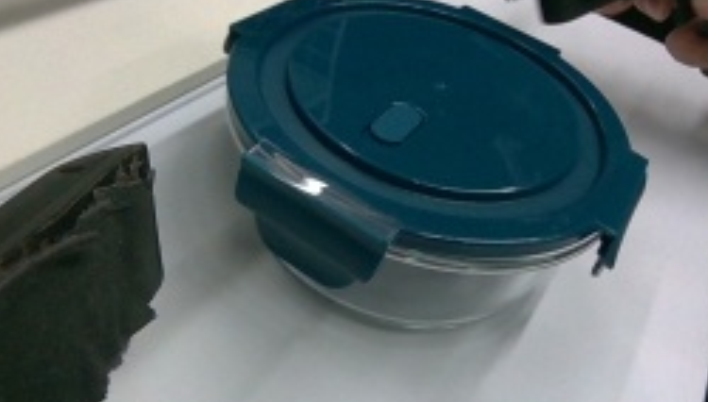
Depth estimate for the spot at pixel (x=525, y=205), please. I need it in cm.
~18.5 centimetres
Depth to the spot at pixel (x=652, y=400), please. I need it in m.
~0.224 metres
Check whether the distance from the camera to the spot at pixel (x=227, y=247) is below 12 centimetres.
No
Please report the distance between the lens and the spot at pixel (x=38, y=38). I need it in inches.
~11.2 inches
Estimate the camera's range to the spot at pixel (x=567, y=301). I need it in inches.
~9.8 inches
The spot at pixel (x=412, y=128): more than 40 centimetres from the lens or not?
No
